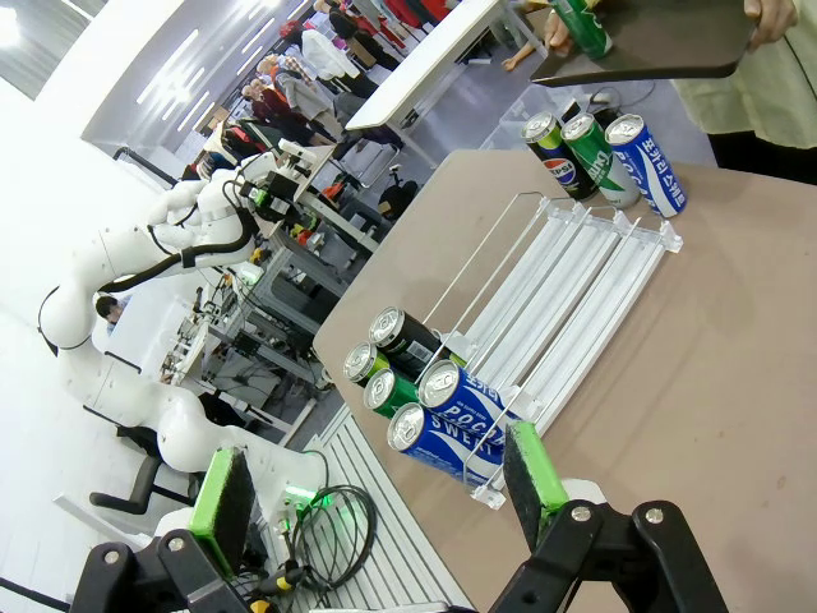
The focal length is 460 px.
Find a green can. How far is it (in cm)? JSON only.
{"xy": [387, 392], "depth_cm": 51.1}
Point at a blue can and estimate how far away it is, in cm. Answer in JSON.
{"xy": [449, 392], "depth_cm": 43.6}
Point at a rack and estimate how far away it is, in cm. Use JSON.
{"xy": [563, 300], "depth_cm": 57.1}
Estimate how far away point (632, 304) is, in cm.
49.3
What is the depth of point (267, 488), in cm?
93.5
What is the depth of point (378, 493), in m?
0.863
